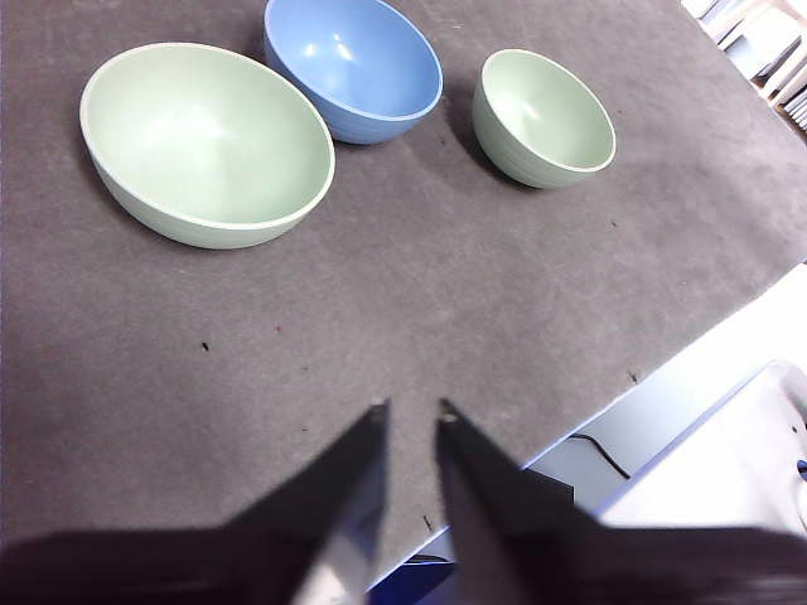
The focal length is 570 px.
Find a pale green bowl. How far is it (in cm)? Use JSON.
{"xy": [545, 129], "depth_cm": 56.0}
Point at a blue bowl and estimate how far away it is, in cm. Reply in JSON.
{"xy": [357, 57], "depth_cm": 48.1}
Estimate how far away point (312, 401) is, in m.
0.328
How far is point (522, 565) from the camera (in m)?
0.068
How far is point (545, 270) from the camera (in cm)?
47.3
